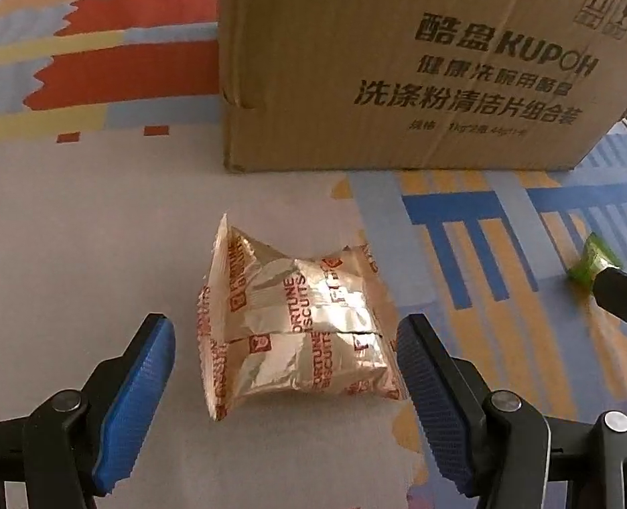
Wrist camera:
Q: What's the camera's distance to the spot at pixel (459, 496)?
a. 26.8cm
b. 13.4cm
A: b. 13.4cm
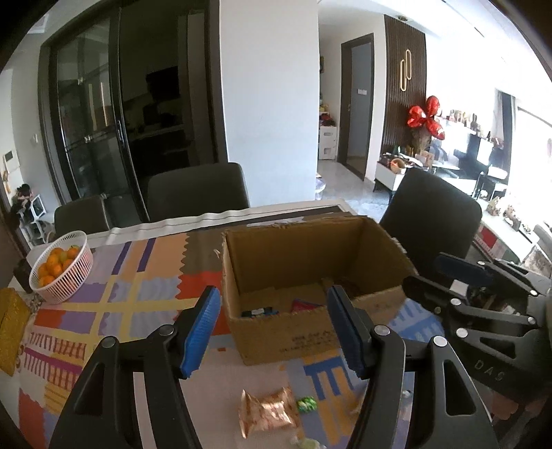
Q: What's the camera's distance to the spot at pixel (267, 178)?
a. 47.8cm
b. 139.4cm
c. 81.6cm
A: b. 139.4cm
